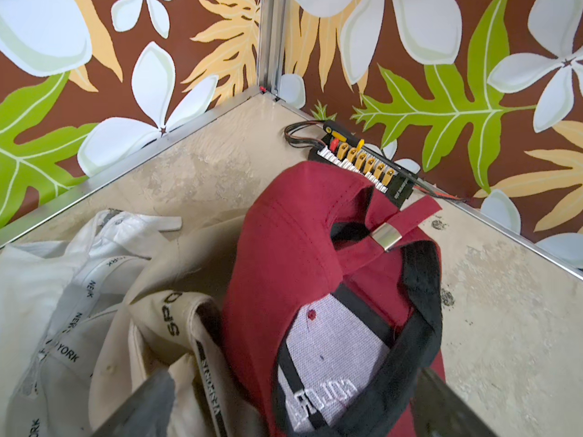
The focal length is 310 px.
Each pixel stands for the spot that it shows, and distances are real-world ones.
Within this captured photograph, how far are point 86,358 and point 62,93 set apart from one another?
245 mm

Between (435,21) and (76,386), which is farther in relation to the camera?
(435,21)

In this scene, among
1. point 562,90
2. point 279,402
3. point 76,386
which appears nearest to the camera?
point 279,402

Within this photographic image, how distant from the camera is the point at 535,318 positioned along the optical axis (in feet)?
1.09

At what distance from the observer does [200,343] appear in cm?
15.7

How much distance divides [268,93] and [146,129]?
22.3 centimetres

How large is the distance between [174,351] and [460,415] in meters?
0.14

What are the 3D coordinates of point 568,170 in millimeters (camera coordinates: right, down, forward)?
(347, -56, 381)

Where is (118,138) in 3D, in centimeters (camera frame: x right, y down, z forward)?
(-21.9, -9.6, 39.5)

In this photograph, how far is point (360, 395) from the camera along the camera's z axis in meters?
0.23

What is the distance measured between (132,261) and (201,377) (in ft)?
0.54

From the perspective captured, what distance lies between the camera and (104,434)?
0.228 ft

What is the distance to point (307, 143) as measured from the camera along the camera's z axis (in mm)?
433

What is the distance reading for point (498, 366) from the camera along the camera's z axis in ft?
0.97

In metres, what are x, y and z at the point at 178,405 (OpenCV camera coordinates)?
(-0.051, 0.079, 0.142)

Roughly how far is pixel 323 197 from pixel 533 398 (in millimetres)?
274

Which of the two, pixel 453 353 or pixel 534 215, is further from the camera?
pixel 534 215

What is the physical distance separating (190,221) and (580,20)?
0.45 metres

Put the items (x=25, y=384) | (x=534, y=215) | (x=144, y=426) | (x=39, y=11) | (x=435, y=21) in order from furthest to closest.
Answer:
(x=534, y=215) → (x=435, y=21) → (x=39, y=11) → (x=25, y=384) → (x=144, y=426)

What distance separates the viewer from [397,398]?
22.9cm

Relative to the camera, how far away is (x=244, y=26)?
474 millimetres

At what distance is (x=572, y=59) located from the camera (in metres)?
0.32
